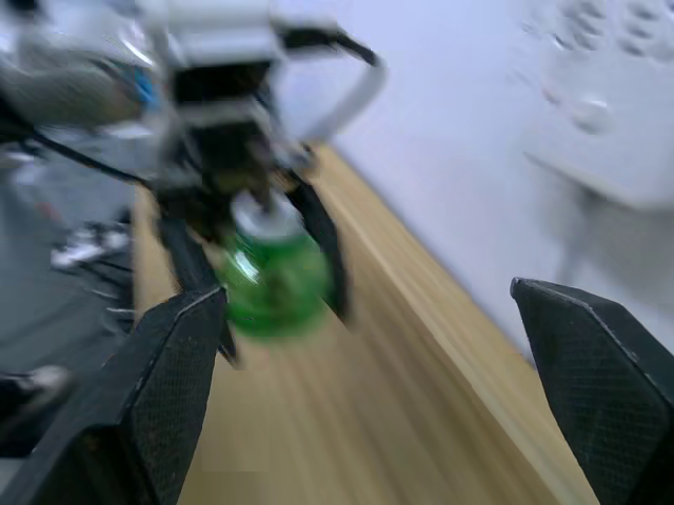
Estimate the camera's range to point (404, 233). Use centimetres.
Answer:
51.3 cm
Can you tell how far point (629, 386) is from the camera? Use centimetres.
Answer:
6.4 cm
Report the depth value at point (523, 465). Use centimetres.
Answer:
29.2 cm
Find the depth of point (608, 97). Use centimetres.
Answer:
20.6 cm
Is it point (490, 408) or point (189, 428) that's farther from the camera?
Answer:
Point (490, 408)
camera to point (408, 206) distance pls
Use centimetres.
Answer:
55.2 cm
